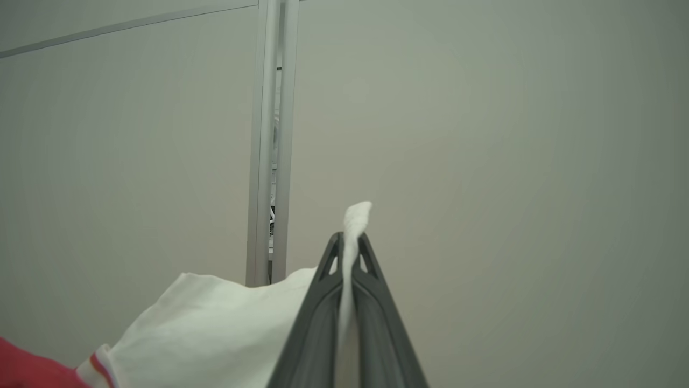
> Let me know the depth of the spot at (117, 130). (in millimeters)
538 millimeters
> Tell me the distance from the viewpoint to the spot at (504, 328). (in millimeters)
389 millimeters
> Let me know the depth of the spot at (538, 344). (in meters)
0.374 meters
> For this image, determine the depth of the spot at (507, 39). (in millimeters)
400 millimeters
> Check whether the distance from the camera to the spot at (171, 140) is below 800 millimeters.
yes
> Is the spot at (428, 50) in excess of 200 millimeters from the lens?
yes
